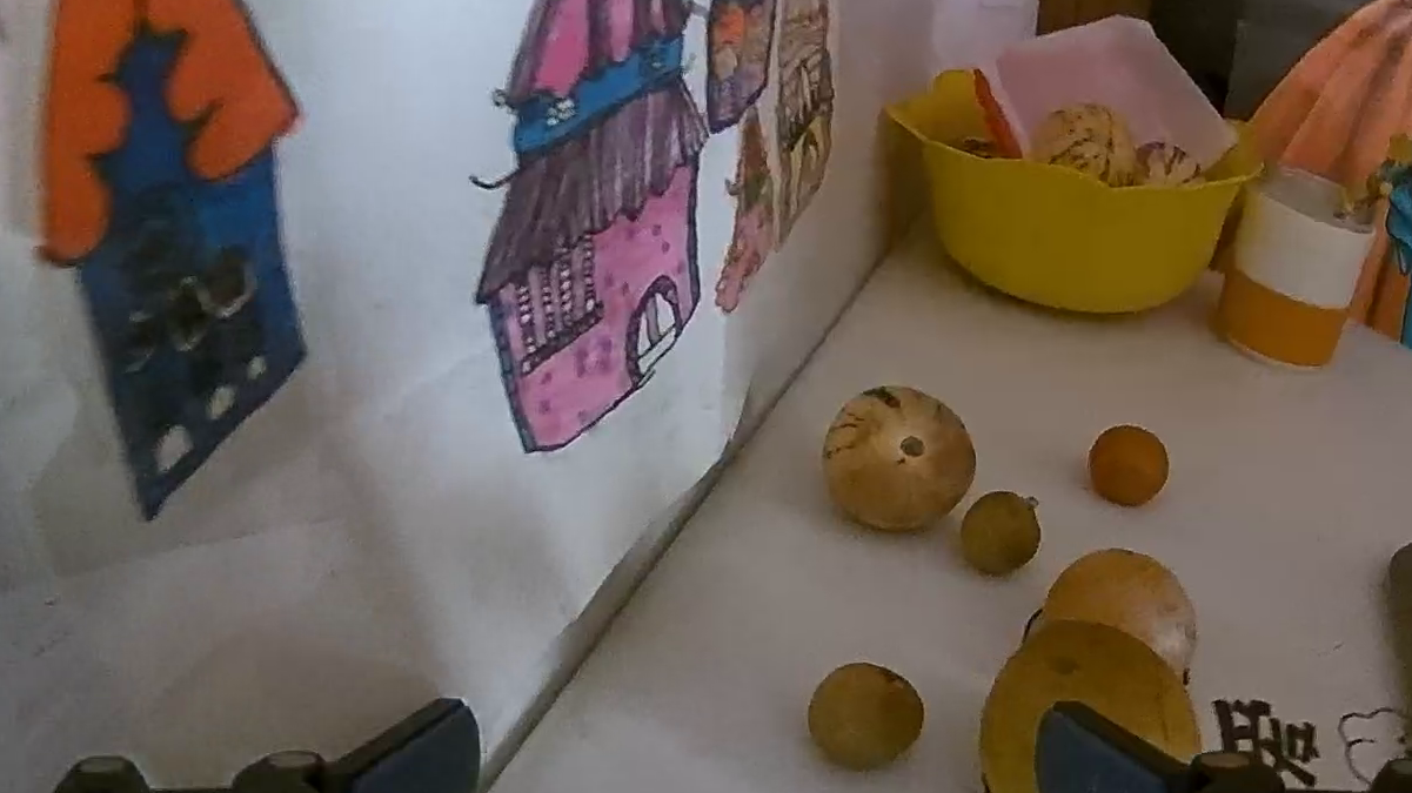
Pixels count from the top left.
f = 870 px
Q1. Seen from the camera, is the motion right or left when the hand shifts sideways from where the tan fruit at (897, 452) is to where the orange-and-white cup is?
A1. right

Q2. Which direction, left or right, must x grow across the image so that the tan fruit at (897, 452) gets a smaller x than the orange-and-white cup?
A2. right

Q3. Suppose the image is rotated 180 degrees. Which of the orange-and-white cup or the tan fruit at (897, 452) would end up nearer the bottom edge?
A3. the orange-and-white cup

